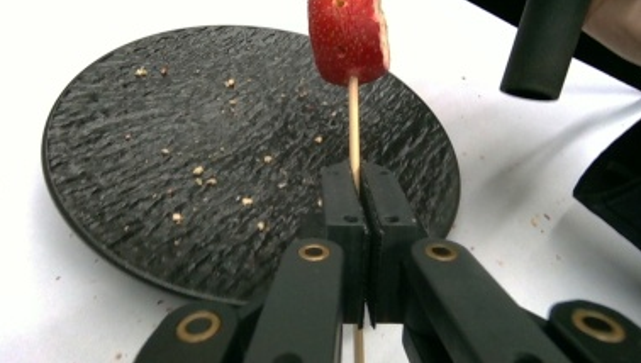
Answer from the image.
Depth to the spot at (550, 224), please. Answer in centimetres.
22.1
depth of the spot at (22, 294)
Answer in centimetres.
13.5
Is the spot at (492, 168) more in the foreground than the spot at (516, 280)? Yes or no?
No.
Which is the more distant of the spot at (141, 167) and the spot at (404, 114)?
spot at (404, 114)
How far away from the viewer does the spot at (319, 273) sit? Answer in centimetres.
6.6
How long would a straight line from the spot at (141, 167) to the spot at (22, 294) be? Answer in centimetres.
6.5
